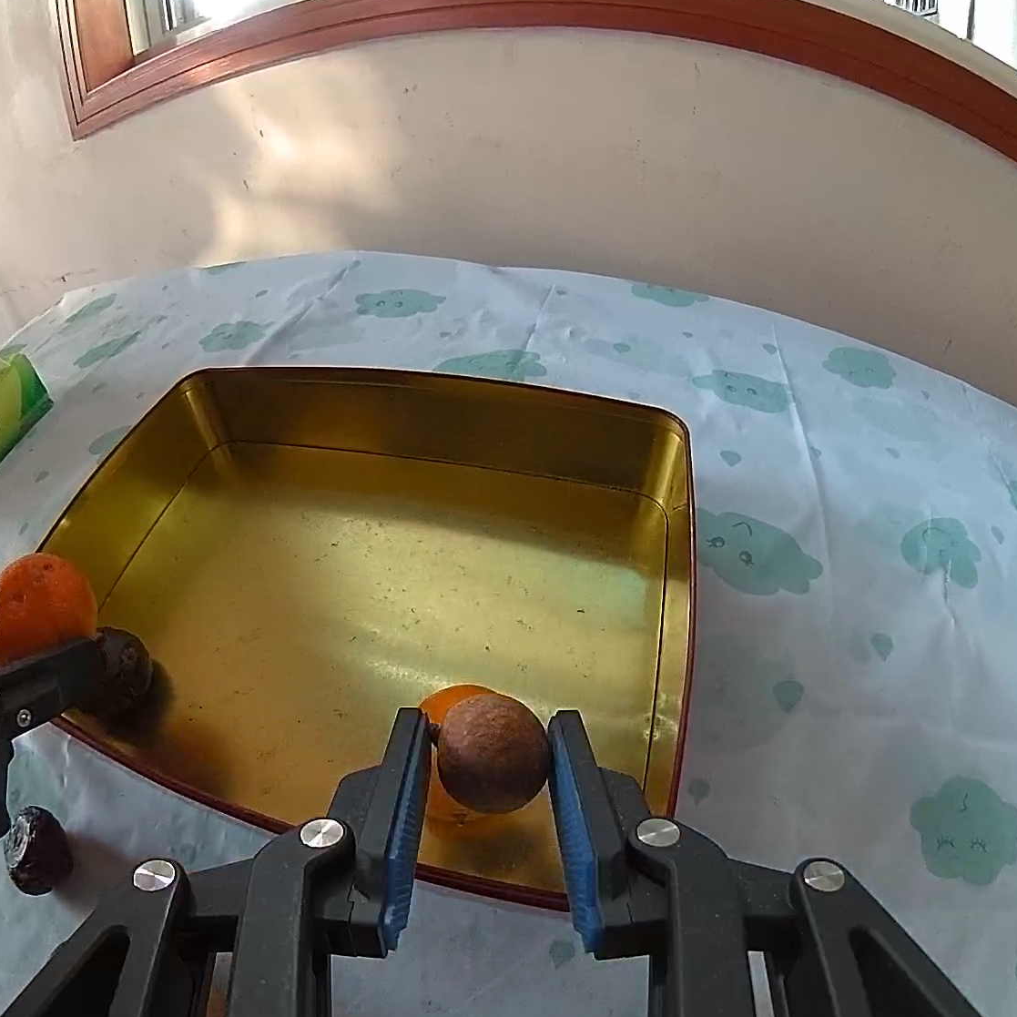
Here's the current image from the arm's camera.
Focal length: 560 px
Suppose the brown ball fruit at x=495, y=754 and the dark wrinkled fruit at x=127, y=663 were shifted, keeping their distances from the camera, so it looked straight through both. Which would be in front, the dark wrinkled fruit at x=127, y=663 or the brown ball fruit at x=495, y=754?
the brown ball fruit
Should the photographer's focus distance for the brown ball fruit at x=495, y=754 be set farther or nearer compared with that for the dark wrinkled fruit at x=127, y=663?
nearer
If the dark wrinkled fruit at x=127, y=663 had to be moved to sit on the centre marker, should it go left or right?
right
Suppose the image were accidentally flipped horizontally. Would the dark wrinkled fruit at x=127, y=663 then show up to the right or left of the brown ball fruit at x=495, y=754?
right
